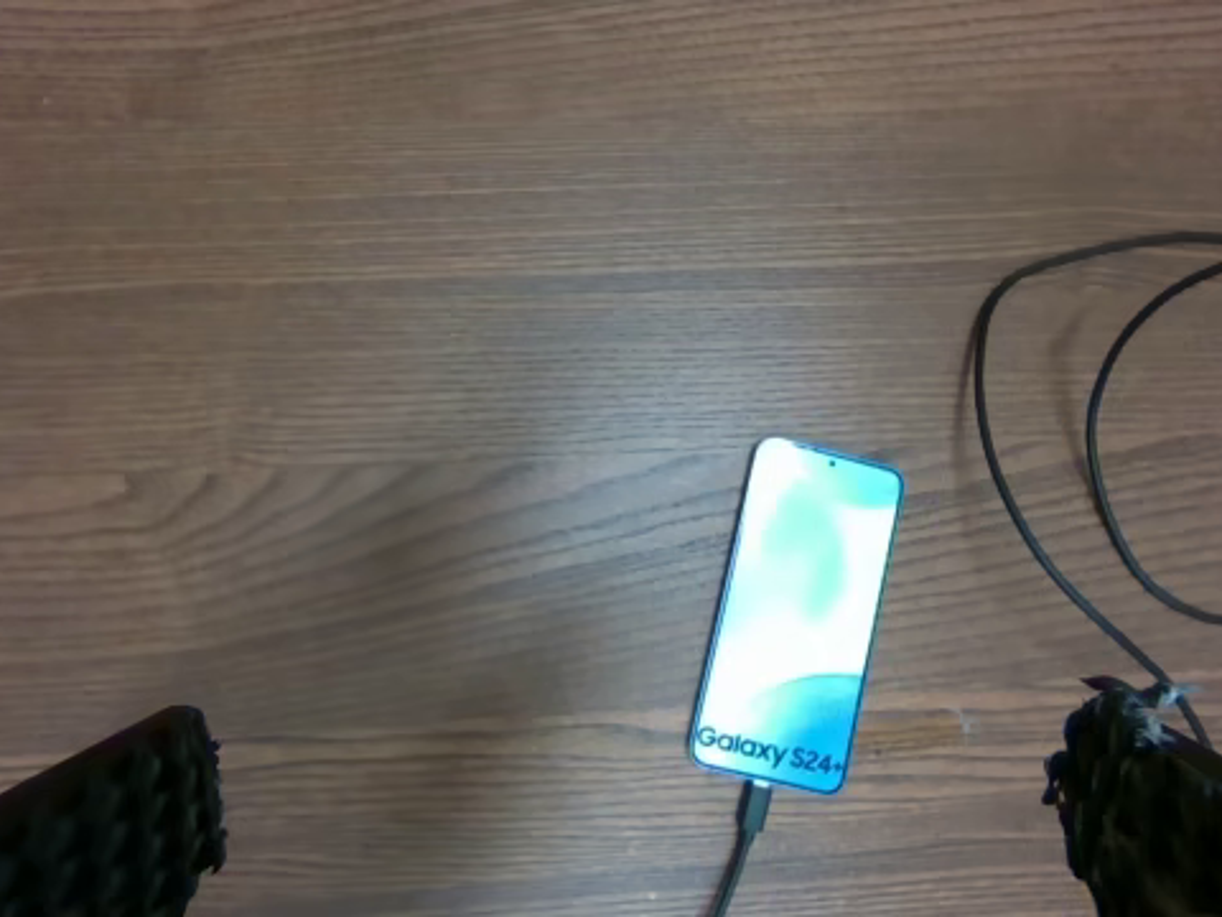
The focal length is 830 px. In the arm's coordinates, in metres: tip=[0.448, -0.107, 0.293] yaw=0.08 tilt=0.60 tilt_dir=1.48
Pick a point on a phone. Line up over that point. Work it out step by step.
Phone: pixel (785, 666)
Where the gripper would land: (537, 613)
Error right in the picture: about 0.116 m
Error up in the picture: about -0.023 m
Picture right, in the arm's axes = (cos(yaw), sin(yaw)) = (cos(0.08), sin(0.08)) = (0.997, 0.080)
Picture up, in the arm's axes = (-sin(yaw), cos(yaw)) = (-0.080, 0.997)
Move = error right * picture right + error up * picture up = 0.116 * (0.997, 0.080) + (-0.023) * (-0.080, 0.997) = (0.117, -0.014) m
Target = tip + move = (0.448, -0.107) + (0.117, -0.014) = (0.565, -0.121) m
Distance to move = sqrt(0.117^2 + (-0.014)^2) = 0.118 m
Lined up before the move (within 0.02 m)? 0.118 >= 0.02, so no
